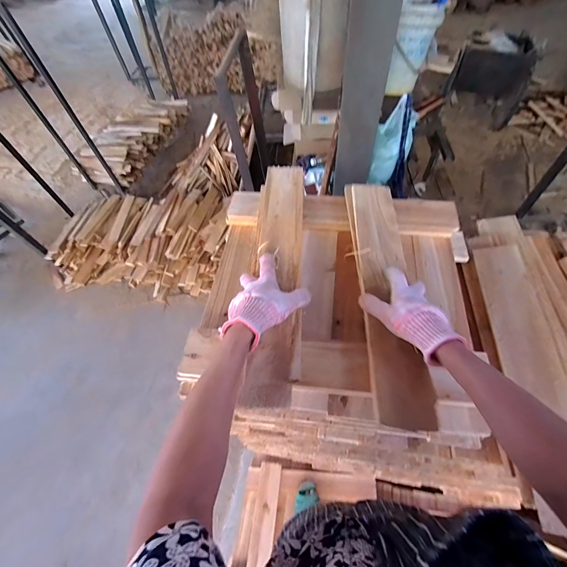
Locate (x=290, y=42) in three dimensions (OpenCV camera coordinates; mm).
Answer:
(24, -830, 1033)

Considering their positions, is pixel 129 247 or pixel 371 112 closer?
pixel 371 112

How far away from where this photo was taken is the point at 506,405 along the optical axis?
34.3 centimetres

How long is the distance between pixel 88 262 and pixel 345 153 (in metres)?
1.936

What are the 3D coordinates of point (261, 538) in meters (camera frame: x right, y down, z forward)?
(-0.079, 0.899, 1.056)

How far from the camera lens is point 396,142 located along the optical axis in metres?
1.162

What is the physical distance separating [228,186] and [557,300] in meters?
2.449

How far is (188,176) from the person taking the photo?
8.474ft

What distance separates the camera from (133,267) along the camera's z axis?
2074mm

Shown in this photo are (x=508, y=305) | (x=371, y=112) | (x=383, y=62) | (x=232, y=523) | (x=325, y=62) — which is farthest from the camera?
(x=232, y=523)

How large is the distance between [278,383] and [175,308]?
2.108 m

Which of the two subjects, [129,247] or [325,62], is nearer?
[325,62]

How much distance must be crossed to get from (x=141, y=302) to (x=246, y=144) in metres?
1.502

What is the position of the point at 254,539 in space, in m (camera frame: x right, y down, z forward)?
(-0.102, 0.907, 1.059)

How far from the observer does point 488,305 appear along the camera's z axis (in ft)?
1.971

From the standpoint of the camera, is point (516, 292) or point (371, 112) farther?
point (371, 112)

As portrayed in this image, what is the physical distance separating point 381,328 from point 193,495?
0.331 metres

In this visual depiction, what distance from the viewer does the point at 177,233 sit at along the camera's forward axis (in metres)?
2.012

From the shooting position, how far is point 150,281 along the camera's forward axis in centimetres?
215.6

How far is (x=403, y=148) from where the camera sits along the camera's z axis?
122.7 cm

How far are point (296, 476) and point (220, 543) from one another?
0.752 m

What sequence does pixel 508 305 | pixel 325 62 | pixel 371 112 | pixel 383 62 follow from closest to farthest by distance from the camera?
pixel 508 305
pixel 383 62
pixel 371 112
pixel 325 62

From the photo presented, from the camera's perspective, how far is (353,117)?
92.0 centimetres
